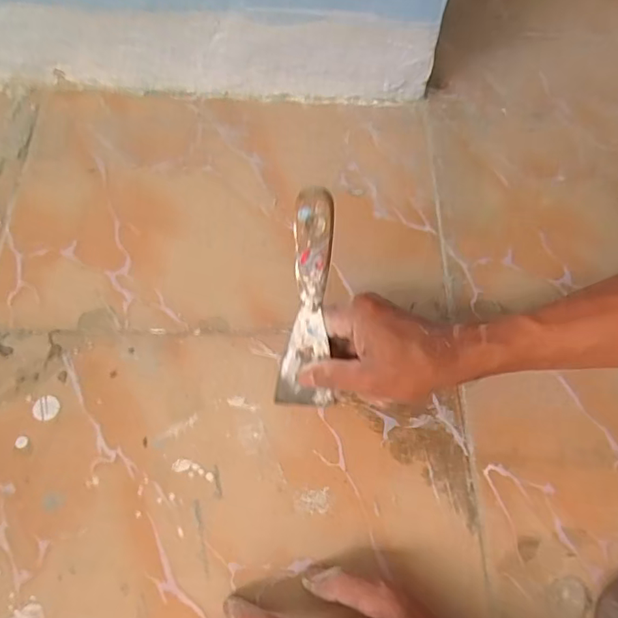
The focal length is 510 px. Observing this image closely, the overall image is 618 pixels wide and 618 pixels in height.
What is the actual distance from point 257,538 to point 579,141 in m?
0.514

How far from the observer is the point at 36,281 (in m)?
0.448

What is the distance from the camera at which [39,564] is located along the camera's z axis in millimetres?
353

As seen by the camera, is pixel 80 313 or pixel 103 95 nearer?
pixel 80 313

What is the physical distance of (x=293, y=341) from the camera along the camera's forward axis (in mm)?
388

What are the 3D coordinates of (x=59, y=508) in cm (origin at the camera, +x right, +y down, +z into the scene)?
(-18.0, 14.4, 36.9)

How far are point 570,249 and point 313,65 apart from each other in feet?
1.034

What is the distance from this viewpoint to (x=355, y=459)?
39.6cm

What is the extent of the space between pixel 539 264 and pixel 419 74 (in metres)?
0.234

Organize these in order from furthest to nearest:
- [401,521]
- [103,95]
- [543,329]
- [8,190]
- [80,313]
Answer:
[103,95] > [8,190] > [80,313] > [401,521] > [543,329]

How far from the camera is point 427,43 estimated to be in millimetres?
500

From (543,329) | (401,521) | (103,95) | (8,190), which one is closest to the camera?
(543,329)

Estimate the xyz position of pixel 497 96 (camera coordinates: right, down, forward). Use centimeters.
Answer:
(21.2, -24.0, 57.7)

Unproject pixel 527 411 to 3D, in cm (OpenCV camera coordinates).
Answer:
(17.9, 8.4, 41.9)

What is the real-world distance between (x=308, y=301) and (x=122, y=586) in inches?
9.19

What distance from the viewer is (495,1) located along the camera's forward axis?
663 mm

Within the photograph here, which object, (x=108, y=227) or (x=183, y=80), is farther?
(x=183, y=80)

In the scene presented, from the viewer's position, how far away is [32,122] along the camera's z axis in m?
0.524

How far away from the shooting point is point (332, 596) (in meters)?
0.334

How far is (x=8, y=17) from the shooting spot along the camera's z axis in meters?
0.476

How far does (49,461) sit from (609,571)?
0.420m

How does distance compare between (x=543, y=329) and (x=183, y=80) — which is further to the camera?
(x=183, y=80)

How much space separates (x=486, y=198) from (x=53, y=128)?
17.68 inches
